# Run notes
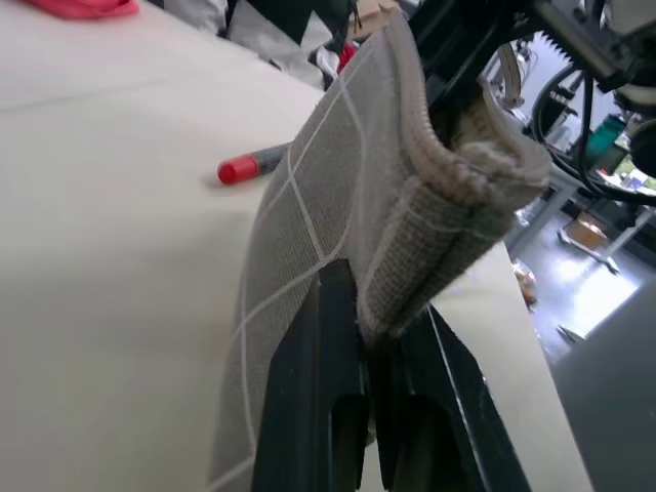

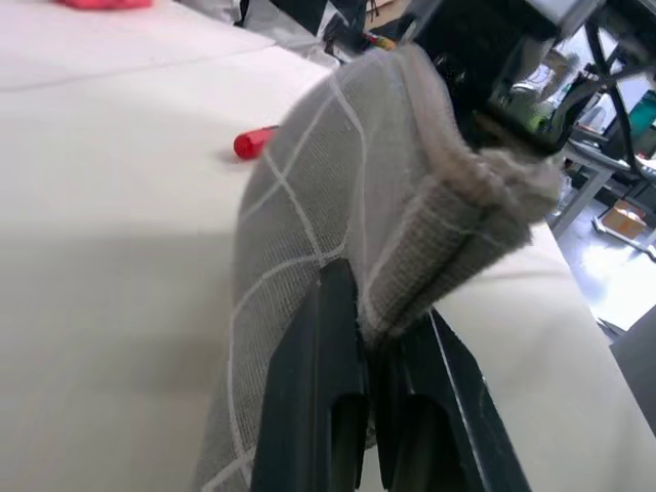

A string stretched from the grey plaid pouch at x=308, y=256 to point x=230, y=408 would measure 1.7 inches.
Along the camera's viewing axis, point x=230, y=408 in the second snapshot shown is 3.9 inches out.
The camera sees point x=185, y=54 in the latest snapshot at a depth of 15.8 inches.
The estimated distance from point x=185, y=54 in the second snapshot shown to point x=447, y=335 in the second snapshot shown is 16.8 inches.
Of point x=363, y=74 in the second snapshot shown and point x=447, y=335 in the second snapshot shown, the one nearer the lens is point x=447, y=335 in the second snapshot shown.
